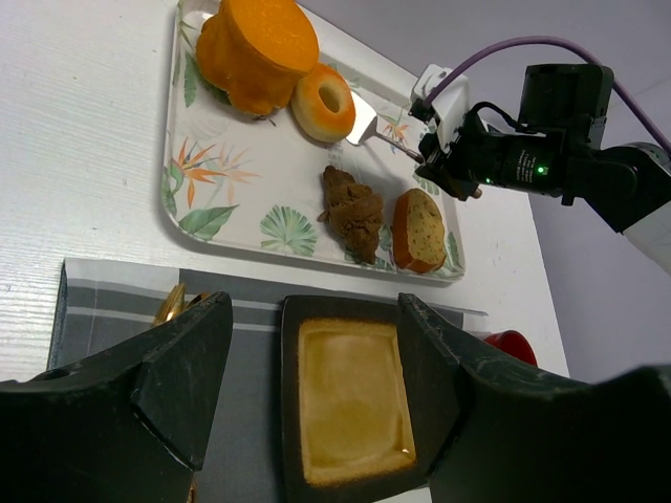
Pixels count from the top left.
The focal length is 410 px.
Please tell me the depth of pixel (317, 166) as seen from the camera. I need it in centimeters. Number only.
50.4
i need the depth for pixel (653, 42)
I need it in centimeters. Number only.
68.1
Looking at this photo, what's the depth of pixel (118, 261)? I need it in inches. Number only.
13.1
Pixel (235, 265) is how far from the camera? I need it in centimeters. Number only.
40.2
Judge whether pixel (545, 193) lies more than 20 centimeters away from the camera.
yes
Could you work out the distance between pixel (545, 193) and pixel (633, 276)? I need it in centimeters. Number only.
50.3
